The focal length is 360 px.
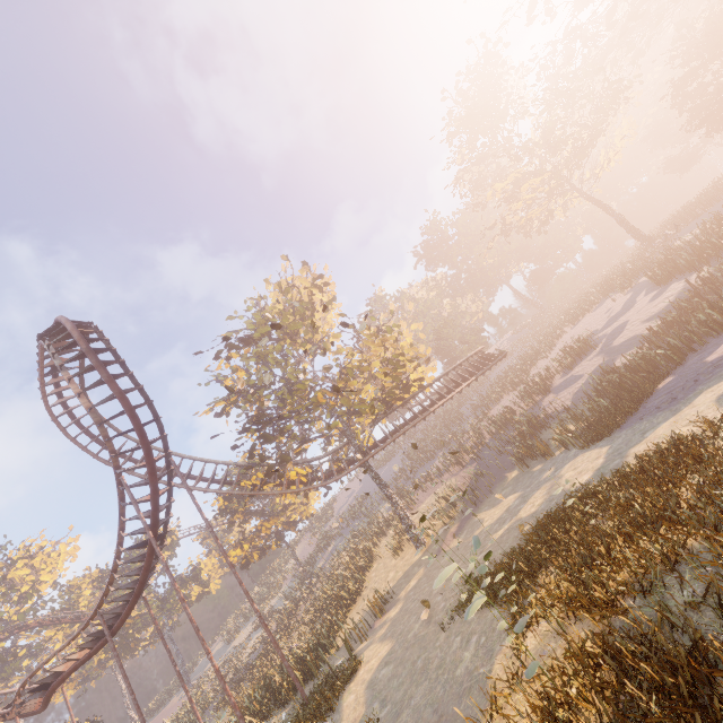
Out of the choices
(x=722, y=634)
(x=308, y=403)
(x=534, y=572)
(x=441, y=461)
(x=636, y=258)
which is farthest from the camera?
(x=636, y=258)

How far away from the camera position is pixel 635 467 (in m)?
8.88

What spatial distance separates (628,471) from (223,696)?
39063mm

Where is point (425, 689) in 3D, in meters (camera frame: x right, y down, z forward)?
(1.53, 7.86, 8.66)

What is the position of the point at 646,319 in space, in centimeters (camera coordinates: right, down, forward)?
(1826, -271, 2314)

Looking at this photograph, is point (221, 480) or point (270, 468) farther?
point (221, 480)

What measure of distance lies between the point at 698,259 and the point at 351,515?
45.5m

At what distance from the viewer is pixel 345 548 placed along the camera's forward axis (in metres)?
37.8

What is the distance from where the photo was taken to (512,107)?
38250 mm

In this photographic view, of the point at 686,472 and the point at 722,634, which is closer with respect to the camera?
the point at 722,634

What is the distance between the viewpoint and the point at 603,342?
84.7 feet

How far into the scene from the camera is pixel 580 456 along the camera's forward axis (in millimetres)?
14695

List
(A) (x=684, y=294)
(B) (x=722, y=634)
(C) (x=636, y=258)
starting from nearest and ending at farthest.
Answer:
(B) (x=722, y=634) → (A) (x=684, y=294) → (C) (x=636, y=258)

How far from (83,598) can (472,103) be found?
270ft

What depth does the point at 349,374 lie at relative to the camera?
21844 millimetres

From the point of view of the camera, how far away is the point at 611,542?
660 cm

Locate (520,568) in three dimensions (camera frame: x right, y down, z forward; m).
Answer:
(4.10, 5.36, 9.34)

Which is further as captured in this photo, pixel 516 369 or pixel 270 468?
pixel 516 369

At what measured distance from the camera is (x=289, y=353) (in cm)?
2453

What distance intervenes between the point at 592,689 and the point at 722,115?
46459 millimetres

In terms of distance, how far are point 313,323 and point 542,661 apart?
855 cm

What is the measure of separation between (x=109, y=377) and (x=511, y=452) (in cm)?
2241

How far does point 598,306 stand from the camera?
121 ft
